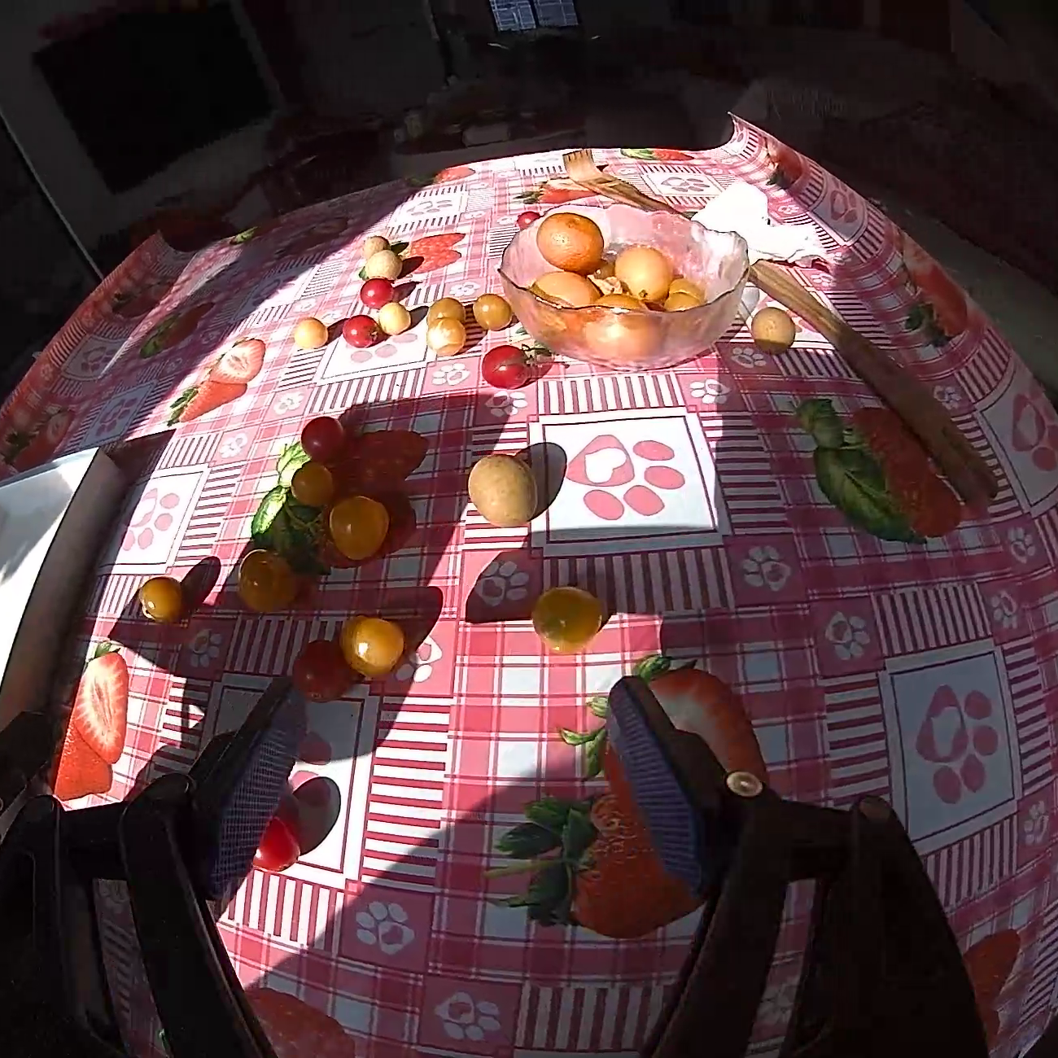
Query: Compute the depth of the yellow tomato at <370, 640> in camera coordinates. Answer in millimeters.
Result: about 162mm
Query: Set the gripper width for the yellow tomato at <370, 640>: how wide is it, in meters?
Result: about 0.021m
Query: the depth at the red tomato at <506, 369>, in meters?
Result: about 0.218m
